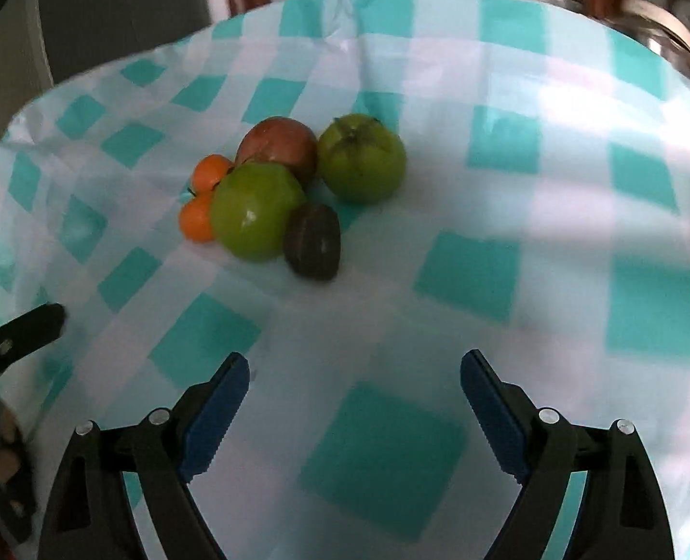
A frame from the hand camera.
What's farther from the viewpoint: the spot at pixel (424,251) or the spot at pixel (226,382)? Reply in plain English.
The spot at pixel (424,251), by depth.
Does the spot at pixel (350,73) sit beyond the 0.4 m mark from the camera? True or false?
false
How far from the camera would you say the spot at pixel (530,459) is? Reply in plain English.
The depth is 0.054 m.
